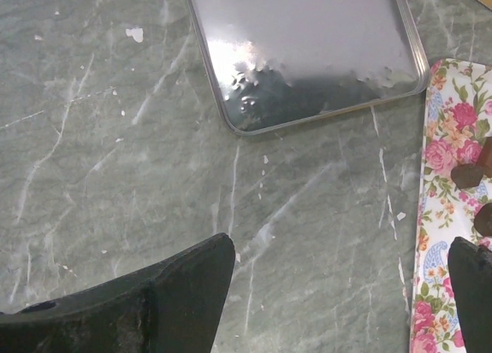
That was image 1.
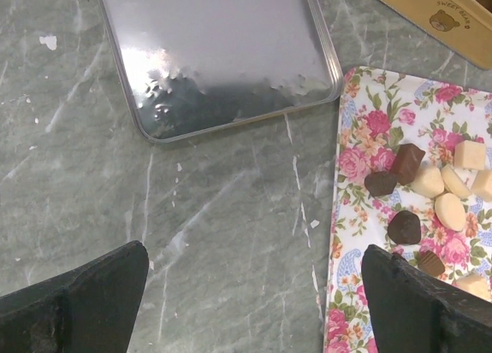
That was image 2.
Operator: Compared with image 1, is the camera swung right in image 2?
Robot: yes
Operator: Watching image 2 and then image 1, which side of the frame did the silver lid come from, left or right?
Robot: left
